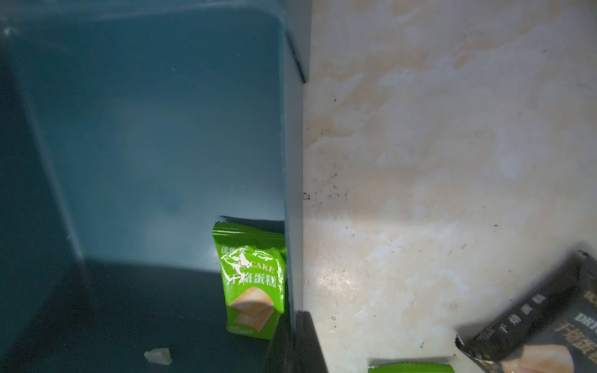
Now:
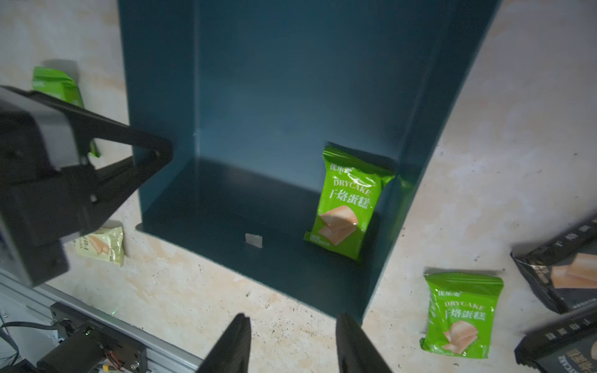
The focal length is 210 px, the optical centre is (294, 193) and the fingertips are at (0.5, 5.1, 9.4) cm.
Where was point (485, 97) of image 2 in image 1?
[383, 173]
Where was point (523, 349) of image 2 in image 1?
out of view
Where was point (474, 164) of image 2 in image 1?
[391, 244]
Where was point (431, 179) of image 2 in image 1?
[349, 264]
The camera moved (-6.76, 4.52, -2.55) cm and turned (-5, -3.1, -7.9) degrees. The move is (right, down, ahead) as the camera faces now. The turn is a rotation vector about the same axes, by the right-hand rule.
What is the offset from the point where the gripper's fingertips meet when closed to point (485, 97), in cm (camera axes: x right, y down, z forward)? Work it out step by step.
In image 1: (383, 173)
Lens distortion: small
Without the rotation = (383, 173) rotated by (5, 3.1, 7.9) degrees = (401, 167)
Parallax in x = 401 - 485 = -84 px
Pixels from centre = 401 - 294 = 107 px
Depth = (focal length * move right - pixels from centre * move ahead) / parallax = (210 * (-6.76) - 107 * (-2.55)) / (-84) = (-1419.6 - (-272.85)) / (-84) = -1146.75 / (-84) = 13.7 cm
Right of the camera ≈ 12.5 cm
Down from the camera ≈ -5.9 cm
Offset = (right, down, depth) - fingertips = (12.5, -5.9, 13.7) - (0.5, 5.1, 9.4) = (12.0, -11.0, 4.3) cm
Between the fingers? no
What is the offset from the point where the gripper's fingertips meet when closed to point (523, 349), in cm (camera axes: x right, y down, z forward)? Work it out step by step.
In image 1: out of view, so can't triangulate
Depth by eye ≈ 17.3 cm
Right of the camera ≈ 19.0 cm
Down from the camera ≈ 12.1 cm
Offset = (right, down, depth) - fingertips = (19.0, 12.1, 17.3) - (0.5, 5.1, 9.4) = (18.5, 7.0, 7.9) cm
Between the fingers? no
